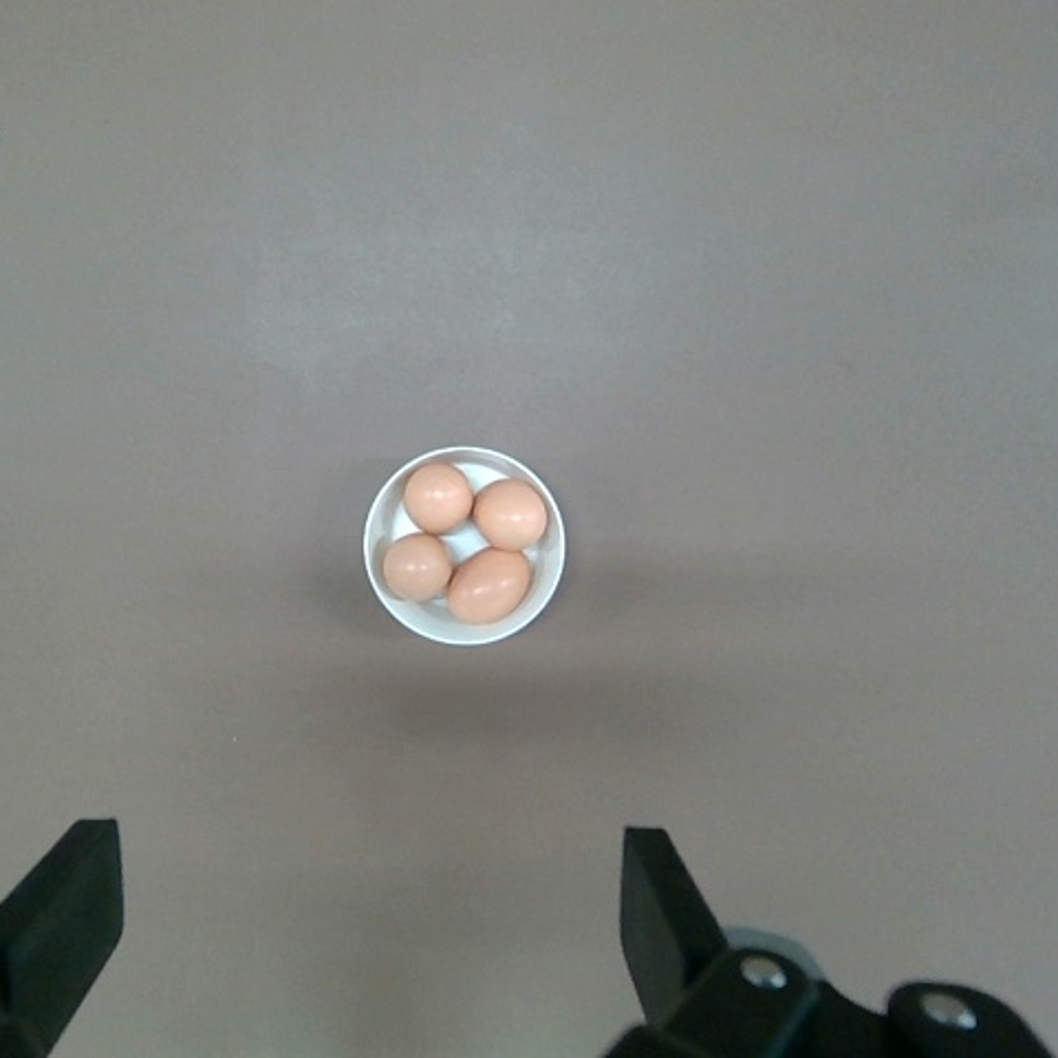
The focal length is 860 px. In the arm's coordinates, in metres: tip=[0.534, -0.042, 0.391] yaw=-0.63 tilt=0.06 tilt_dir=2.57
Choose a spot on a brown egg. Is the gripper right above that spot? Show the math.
Brown egg: at (490, 583)
Where the gripper would land: (448, 562)
Error right in the picture: about 0.025 m
Error up in the picture: about -0.012 m
Picture right, in the arm's axes = (cos(yaw), sin(yaw)) = (cos(-0.63), sin(-0.63)) = (0.808, -0.589)
Picture up, in the arm's axes = (-sin(yaw), cos(yaw)) = (0.589, 0.808)
Move = error right * picture right + error up * picture up = 0.025 * (0.808, -0.589) + (-0.012) * (0.589, 0.808) = (0.013, -0.024) m
New position = tip + move = (0.534, -0.042) + (0.013, -0.024) = (0.547, -0.066) m
Length of the move = sqrt(0.013^2 + (-0.024)^2) = 0.027 m
Lined up (within 0.02 m)? 0.027 >= 0.02, so no
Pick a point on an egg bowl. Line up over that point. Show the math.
Egg bowl: at (481, 463)
Where the gripper would land: (448, 562)
Error right in the picture: about 0.020 m
Error up in the picture: about 0.058 m
Picture right, in the arm's axes = (cos(yaw), sin(yaw)) = (cos(-0.63), sin(-0.63)) = (0.808, -0.589)
Picture up, in the arm's axes = (-sin(yaw), cos(yaw)) = (0.589, 0.808)
Move = error right * picture right + error up * picture up = 0.020 * (0.808, -0.589) + 0.058 * (0.589, 0.808) = (0.050, 0.035) m
New position = tip + move = (0.534, -0.042) + (0.050, 0.035) = (0.584, -0.007) m
Length of the move = sqrt(0.050^2 + 0.035^2) = 0.061 m
Lined up already (within 0.02 m)? 0.061 >= 0.02, so no
